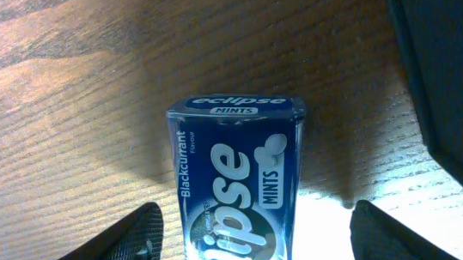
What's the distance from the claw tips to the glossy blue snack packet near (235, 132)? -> Approx. 3.8 centimeters.
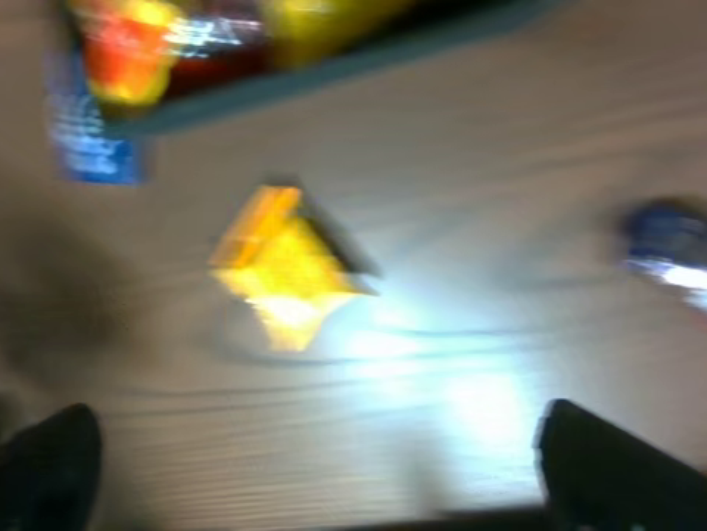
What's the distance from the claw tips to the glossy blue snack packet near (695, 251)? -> Approx. 22.6 centimeters.
